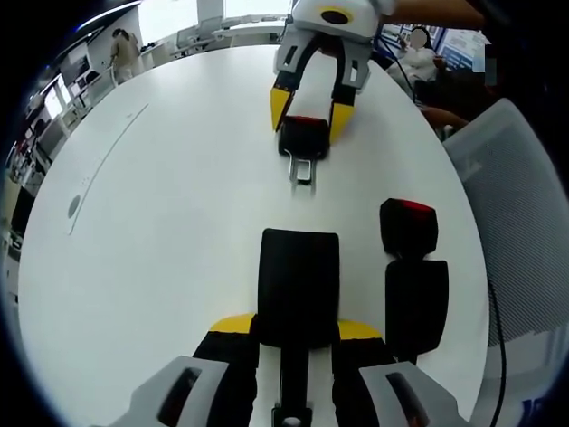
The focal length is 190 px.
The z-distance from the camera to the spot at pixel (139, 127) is 22.6 cm.
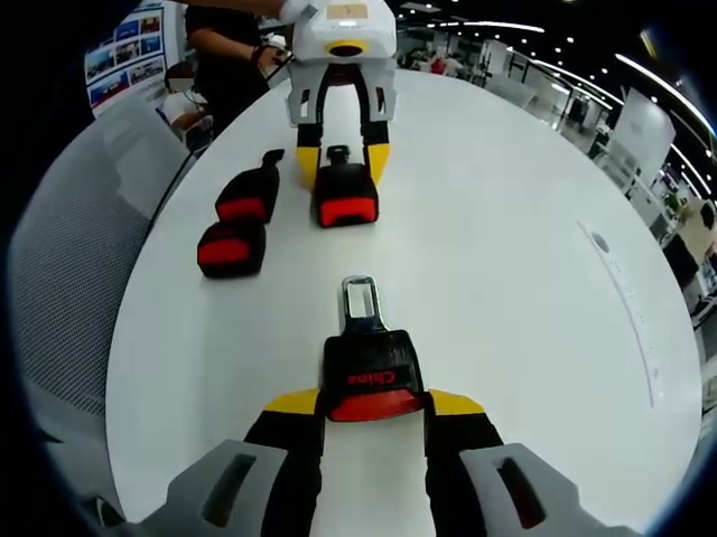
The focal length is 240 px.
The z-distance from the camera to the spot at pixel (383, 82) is 16.7 cm.
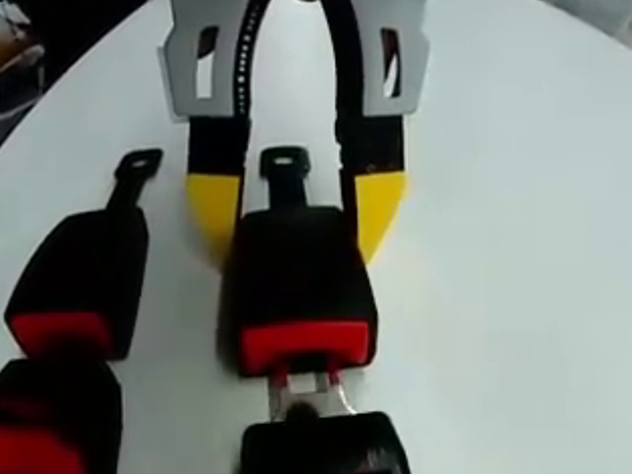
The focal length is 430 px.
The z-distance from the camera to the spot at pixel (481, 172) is 26.7 cm.
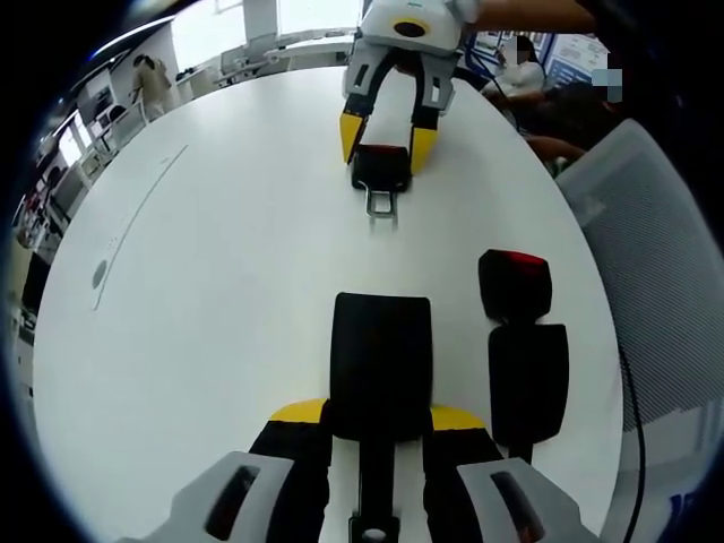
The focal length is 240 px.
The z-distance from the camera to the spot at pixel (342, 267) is 16.4 cm.
